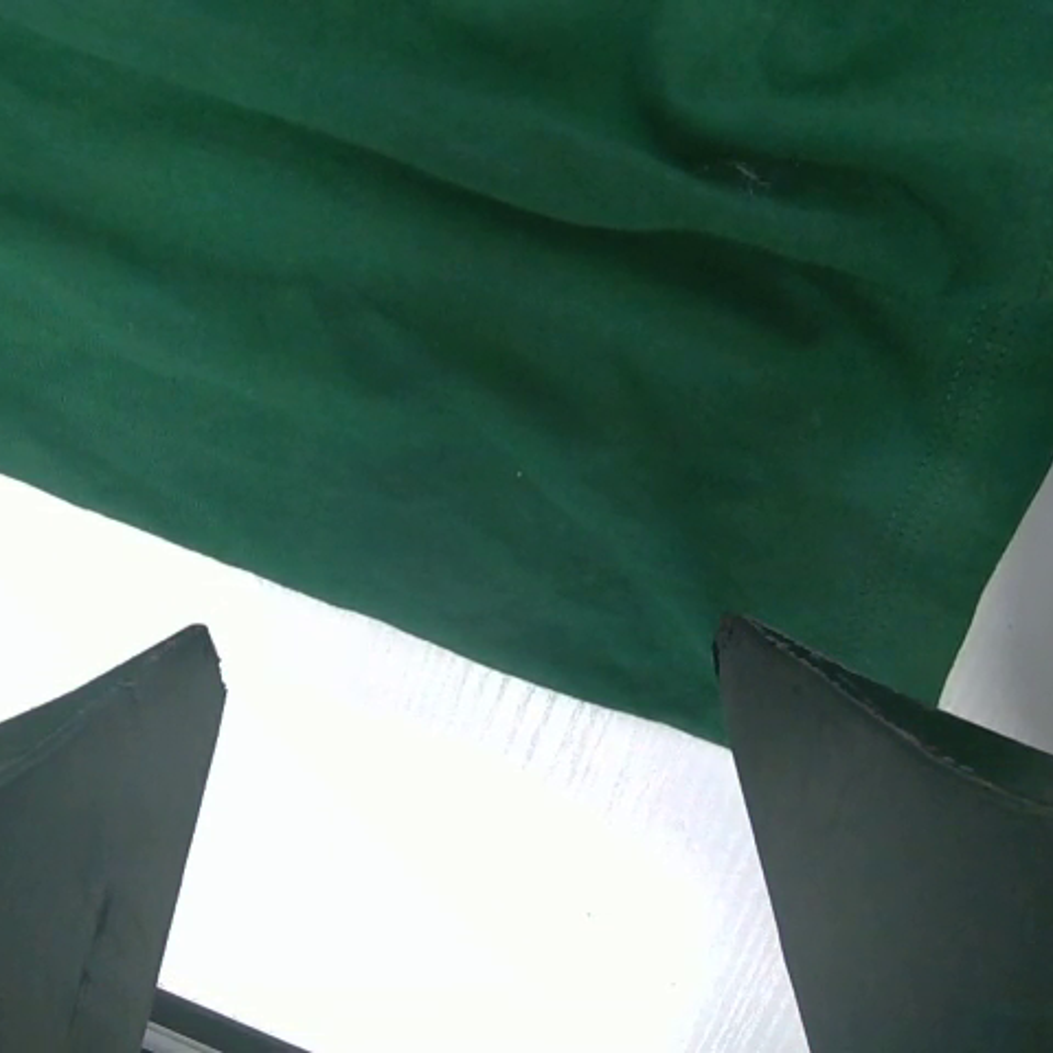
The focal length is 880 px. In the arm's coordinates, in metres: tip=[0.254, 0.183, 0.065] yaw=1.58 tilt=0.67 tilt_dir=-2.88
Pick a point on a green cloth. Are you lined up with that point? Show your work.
Green cloth: pixel (553, 334)
Spot straight below the gripper: (529, 544)
Gap right in the picture ≈ 0.006 m
Gap up in the picture ≈ 0.048 m
Picture right, in the arm's axes = (cos(yaw), sin(yaw)) = (cos(1.58), sin(1.58)) = (-0.009, 1.000)
Picture up, in the arm's axes = (-sin(yaw), cos(yaw)) = (-1.000, -0.009)
Move = gap right * picture right + gap up * picture up = 0.006 * (-0.009, 1.000) + 0.048 * (-1.000, -0.009) = (-0.048, 0.006) m
Goal = tip + move = (0.254, 0.183) + (-0.048, 0.006) = (0.206, 0.189) m
Distance to move = sqrt((-0.048)^2 + 0.006^2) = 0.048 m
Lined up (within 0.02 m)? 0.048 >= 0.02, so no
